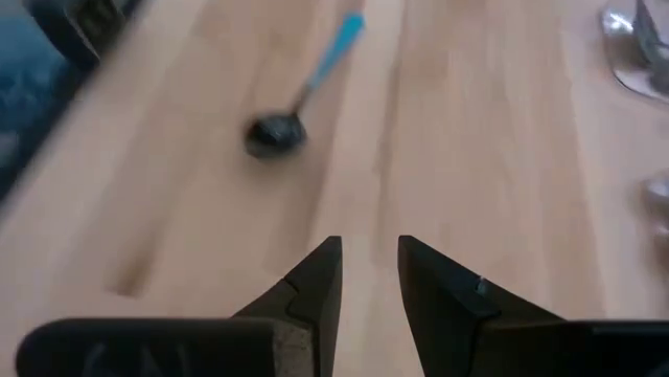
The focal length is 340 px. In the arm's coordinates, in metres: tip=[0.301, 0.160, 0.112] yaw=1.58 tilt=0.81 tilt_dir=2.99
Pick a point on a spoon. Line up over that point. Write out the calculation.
Spoon: at (298, 106)
Where the gripper would land: (320, 297)
Gap right in the image ~ -0.023 m
Gap up in the image ~ 0.148 m
Image right, in the arm's axes = (cos(yaw), sin(yaw)) = (cos(1.58), sin(1.58)) = (-0.009, 1.000)
Image up, in the arm's axes = (-sin(yaw), cos(yaw)) = (-1.000, -0.009)
Move = gap right * image right + gap up * image up = -0.023 * (-0.009, 1.000) + 0.148 * (-1.000, -0.009) = (-0.148, -0.024) m
Target = tip + move = (0.301, 0.160) + (-0.148, -0.024) = (0.153, 0.136) m
Distance to move = sqrt((-0.148)**2 + (-0.024)**2) = 0.150 m
Lined up already (within 0.02 m)? 0.150 >= 0.02, so no
